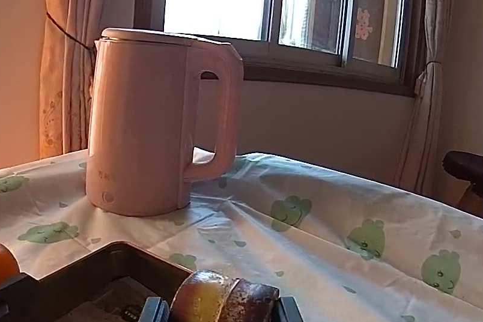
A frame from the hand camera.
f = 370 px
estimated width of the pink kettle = 17.2 centimetres.
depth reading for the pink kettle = 41.5 centimetres.
